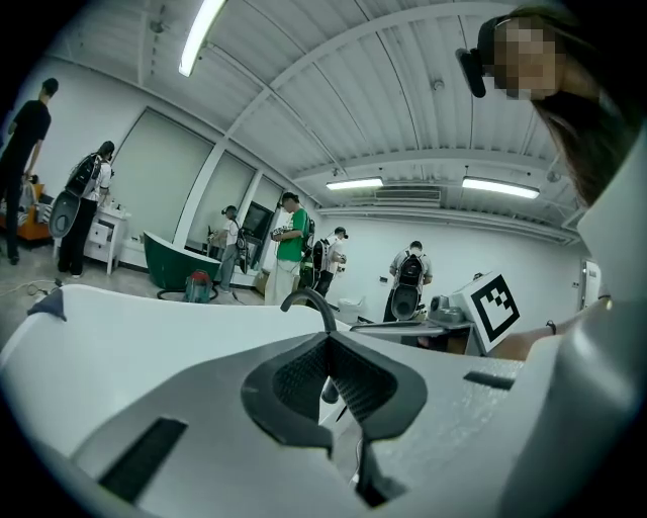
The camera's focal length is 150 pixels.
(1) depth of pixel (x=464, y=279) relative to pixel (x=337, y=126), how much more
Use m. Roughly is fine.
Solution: 0.6
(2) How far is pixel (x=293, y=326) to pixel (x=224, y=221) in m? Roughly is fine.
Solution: 2.8
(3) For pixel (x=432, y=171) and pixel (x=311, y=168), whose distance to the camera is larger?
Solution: pixel (x=311, y=168)
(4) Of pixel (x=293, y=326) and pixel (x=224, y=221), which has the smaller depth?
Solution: pixel (x=293, y=326)
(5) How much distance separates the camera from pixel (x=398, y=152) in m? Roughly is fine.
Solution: 2.0
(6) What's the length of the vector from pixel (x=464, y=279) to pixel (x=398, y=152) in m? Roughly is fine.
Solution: 2.7
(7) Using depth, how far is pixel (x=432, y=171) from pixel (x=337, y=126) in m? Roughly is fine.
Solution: 1.7
